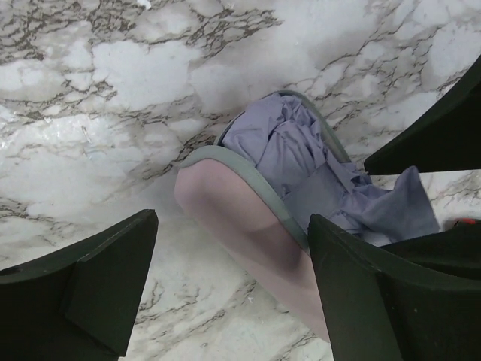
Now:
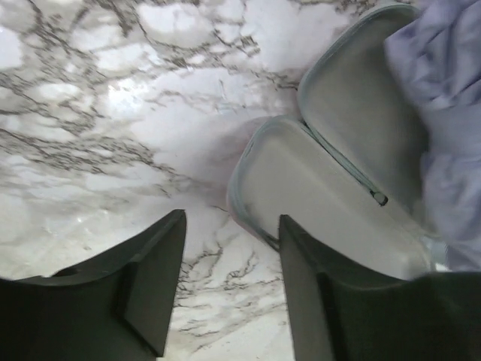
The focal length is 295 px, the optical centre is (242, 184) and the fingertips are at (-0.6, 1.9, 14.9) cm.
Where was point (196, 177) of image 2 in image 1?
[79, 221]
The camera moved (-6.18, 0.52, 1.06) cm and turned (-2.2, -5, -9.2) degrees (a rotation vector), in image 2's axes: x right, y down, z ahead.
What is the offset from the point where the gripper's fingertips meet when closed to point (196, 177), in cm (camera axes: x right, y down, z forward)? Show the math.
Same point in image 1: (79, 221)
Lens distortion: small
With the camera's turn undone = (79, 221) rotated by (2.2, 5, 9.2) degrees = (109, 185)
Parallax in x = 109 - 196 = -87 px
Pixels from centre = 109 - 242 = -133 px
Depth = (focal length * move right - pixels from centre * move ahead) / parallax = (295 * (-6.18) - (-133) * 1.06) / (-87) = (-1823.1 - (-140.98)) / (-87) = -1682.12 / (-87) = 19.3 cm
Right of the camera = (x - centre x) * depth / focal length = (196 - 242) * 19.3 / 295 = -3.0 cm
Down from the camera = (y - centre y) * depth / focal length = (177 - 184) * 19.3 / 295 = -0.5 cm
From the fingertips = (right, down, depth) - fingertips = (-3.0, -0.5, 19.3) - (-0.6, 1.9, 14.9) = (-2.4, -2.4, 4.4) cm
If I closed now, would that point be between the fingertips? no
